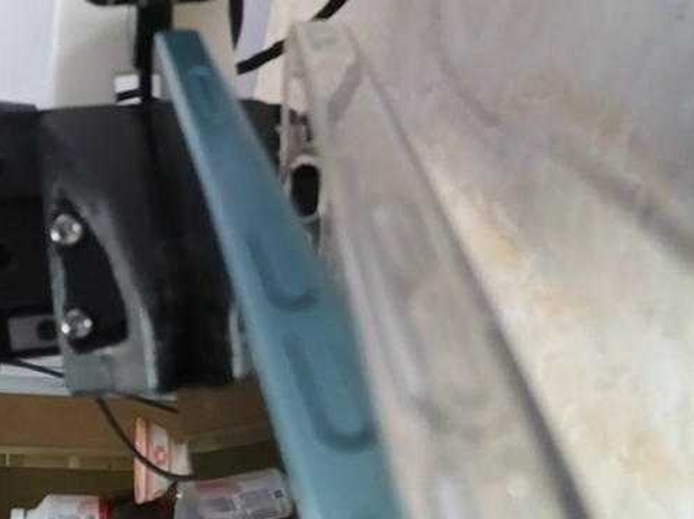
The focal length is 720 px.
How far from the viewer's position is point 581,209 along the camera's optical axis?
0.625 ft

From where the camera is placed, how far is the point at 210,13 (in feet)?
0.59

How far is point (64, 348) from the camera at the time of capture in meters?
0.15

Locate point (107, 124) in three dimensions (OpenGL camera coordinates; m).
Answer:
(-0.051, 0.029, -0.148)

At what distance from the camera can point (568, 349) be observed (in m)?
0.19

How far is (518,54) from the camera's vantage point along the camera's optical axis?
8.88 inches

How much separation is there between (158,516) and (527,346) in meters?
0.89

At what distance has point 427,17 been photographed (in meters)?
0.29

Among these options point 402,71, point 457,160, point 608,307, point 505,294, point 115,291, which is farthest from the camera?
point 402,71

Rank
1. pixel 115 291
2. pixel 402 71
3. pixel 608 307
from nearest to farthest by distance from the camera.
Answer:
pixel 115 291 → pixel 608 307 → pixel 402 71

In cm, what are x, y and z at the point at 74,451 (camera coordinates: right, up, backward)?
(-64.7, -45.6, -162.0)

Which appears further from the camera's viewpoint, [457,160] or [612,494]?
[457,160]

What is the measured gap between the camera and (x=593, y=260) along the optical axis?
0.604 ft

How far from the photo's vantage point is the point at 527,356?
0.21 m

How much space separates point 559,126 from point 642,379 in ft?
0.25

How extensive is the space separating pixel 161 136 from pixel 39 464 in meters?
6.08

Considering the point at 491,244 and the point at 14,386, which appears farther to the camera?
the point at 14,386

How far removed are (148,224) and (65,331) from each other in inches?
2.06

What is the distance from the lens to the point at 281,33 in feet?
1.83

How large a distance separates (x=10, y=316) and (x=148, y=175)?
7.3cm

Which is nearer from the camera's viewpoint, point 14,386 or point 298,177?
point 298,177

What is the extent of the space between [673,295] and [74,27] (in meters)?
0.16

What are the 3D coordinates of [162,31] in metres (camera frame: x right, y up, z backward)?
(-0.044, 0.055, -0.167)
